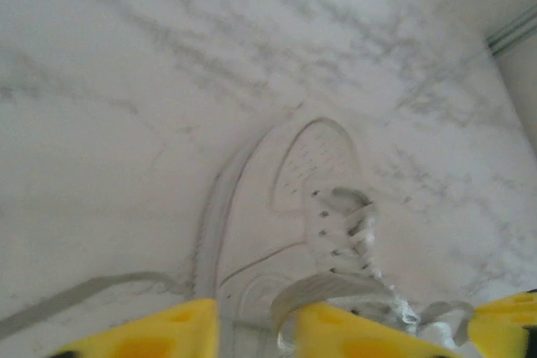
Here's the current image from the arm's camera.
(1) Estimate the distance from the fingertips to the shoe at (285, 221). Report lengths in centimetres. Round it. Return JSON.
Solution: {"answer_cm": 10}
